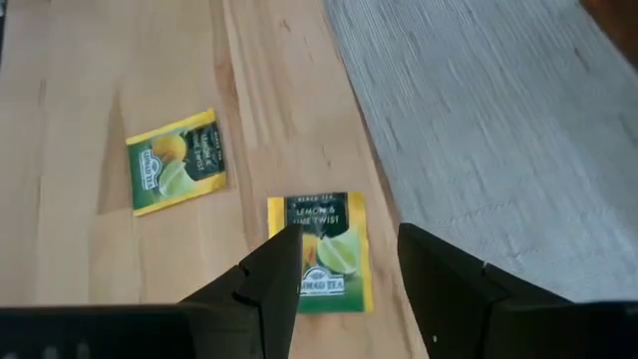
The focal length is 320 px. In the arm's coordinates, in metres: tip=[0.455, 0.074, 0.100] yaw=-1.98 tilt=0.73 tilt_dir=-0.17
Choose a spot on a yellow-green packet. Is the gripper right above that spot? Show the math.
Yellow-green packet: pixel (175, 156)
Spot straight below the gripper: (375, 262)
Offset right in the picture ≈ -0.145 m
Offset up in the picture ≈ 0.080 m
Picture right, in the arm's axes = (cos(yaw), sin(yaw)) = (cos(-1.98), sin(-1.98)) = (-0.398, -0.917)
Picture up, in the arm's axes = (-sin(yaw), cos(yaw)) = (0.917, -0.398)
Move = offset right × picture right + offset up × picture up = -0.145 × (-0.398, -0.917) + 0.080 × (0.917, -0.398) = (0.131, 0.101) m
Target = tip + move = (0.455, 0.074) + (0.131, 0.101) = (0.586, 0.175) m
Distance to move = √(0.131² + 0.101²) = 0.165 m
Lined up (within 0.02 m)? 0.165 ≥ 0.02, so no
